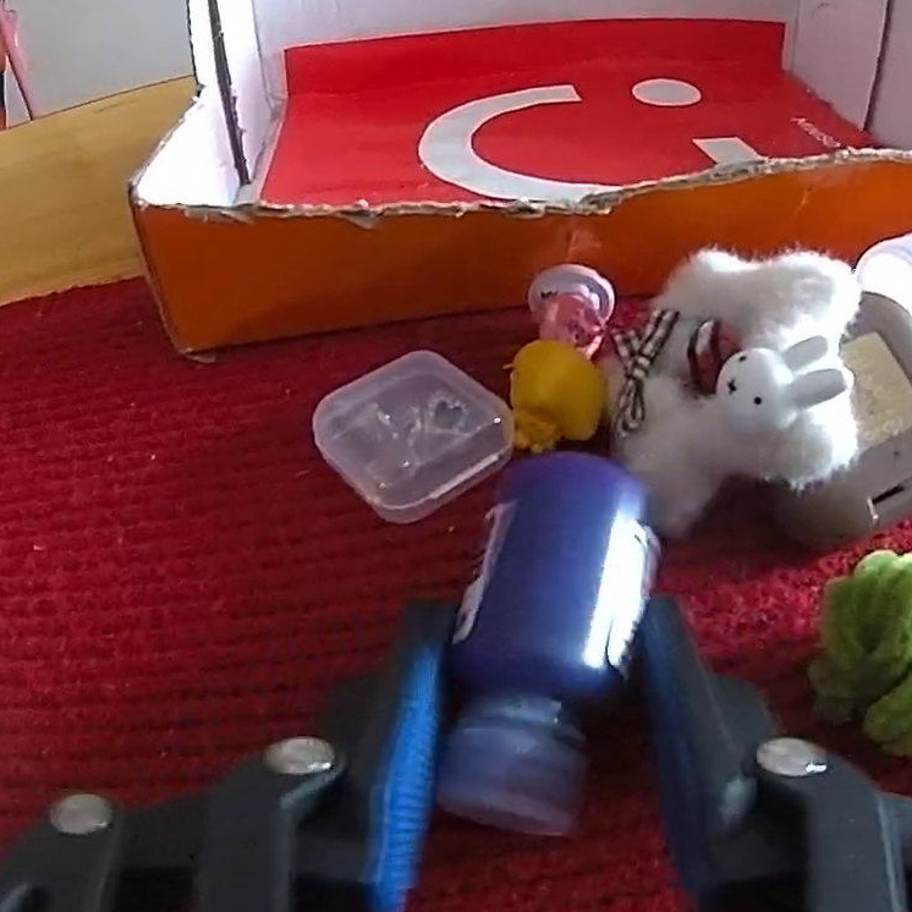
Which is horizontally closer to the right edge of the image, the green pompom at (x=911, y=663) or the blue bottle at (x=551, y=608)?
Answer: the green pompom
If the blue bottle at (x=551, y=608) were pushed straight toward the green pompom, which way would it move from the camera's view, right or left?
Answer: right
